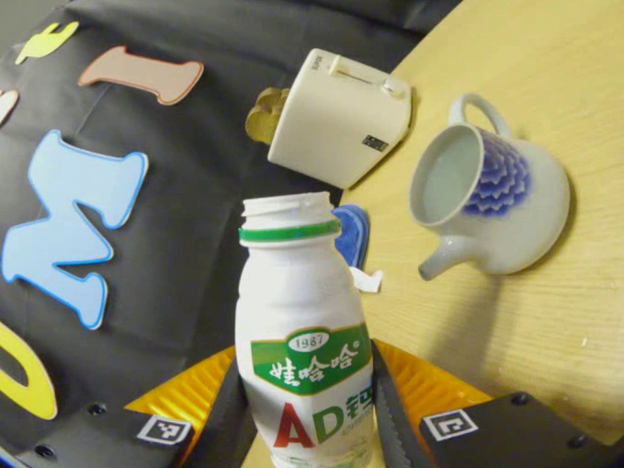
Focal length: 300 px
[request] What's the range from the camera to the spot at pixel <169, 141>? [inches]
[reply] 17.5 inches
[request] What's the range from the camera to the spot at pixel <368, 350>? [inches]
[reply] 4.2 inches
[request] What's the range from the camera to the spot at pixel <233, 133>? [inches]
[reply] 18.7 inches
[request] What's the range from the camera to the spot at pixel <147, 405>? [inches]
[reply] 3.0 inches
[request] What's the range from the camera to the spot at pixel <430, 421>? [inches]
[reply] 2.6 inches
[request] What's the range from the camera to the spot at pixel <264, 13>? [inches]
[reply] 18.8 inches
